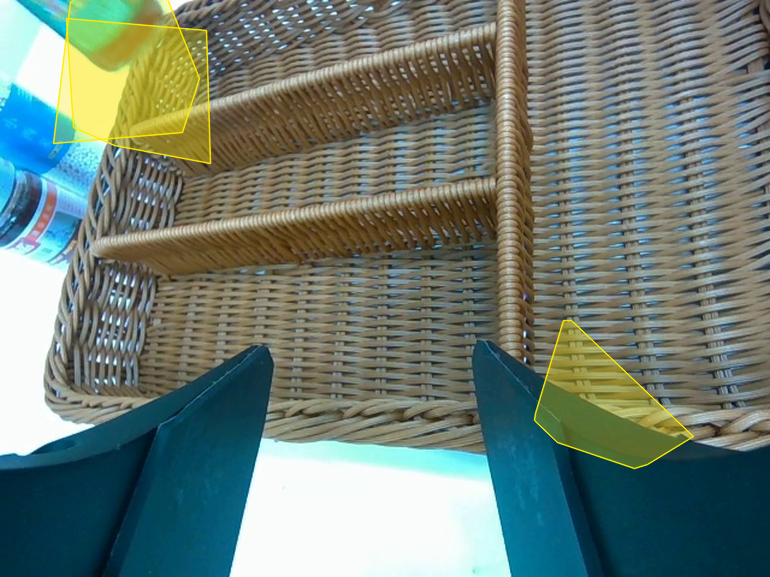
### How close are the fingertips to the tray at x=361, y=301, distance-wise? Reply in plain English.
115 mm away.

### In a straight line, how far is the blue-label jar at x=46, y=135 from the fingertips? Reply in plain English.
I'd put it at 393 mm.

